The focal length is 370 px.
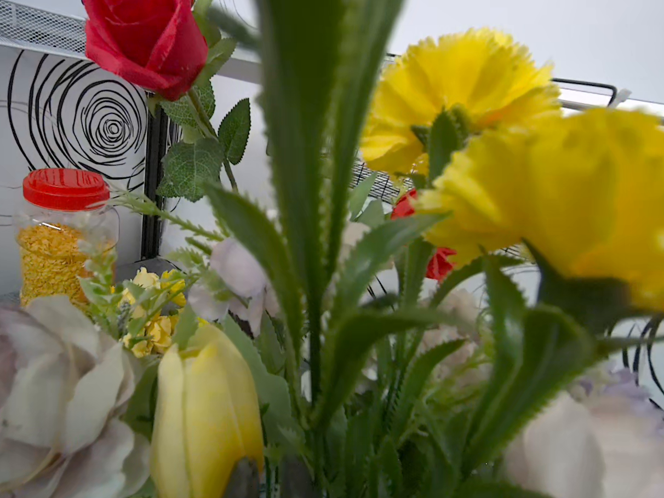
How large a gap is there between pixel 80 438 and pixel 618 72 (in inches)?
19.82

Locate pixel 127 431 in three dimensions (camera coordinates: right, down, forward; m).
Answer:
(-0.051, 0.042, 0.082)

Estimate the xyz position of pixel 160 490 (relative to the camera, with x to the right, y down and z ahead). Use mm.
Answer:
(-44, 57, 85)

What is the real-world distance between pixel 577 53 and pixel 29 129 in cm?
74.0

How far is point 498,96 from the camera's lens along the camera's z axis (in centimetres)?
14.6

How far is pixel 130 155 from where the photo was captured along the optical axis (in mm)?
703

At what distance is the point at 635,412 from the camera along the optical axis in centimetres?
10.6

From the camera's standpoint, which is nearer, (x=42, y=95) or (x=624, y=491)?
(x=624, y=491)

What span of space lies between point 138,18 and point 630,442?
21.1 centimetres

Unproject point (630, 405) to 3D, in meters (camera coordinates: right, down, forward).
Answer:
(0.075, 0.038, 0.108)

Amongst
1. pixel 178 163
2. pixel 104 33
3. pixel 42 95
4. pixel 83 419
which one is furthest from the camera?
pixel 42 95

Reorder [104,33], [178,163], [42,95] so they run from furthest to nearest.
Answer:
[42,95] → [178,163] → [104,33]

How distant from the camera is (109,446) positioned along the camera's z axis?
7.9 centimetres

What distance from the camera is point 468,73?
14.6 cm

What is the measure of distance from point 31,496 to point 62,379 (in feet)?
0.075

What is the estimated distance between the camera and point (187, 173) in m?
0.194

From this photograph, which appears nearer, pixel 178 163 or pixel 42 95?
pixel 178 163

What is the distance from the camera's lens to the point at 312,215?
82 mm

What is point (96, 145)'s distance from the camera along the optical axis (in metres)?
0.636

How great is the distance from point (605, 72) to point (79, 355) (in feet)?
1.621

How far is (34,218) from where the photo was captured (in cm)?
43.6

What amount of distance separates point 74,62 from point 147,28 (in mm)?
573
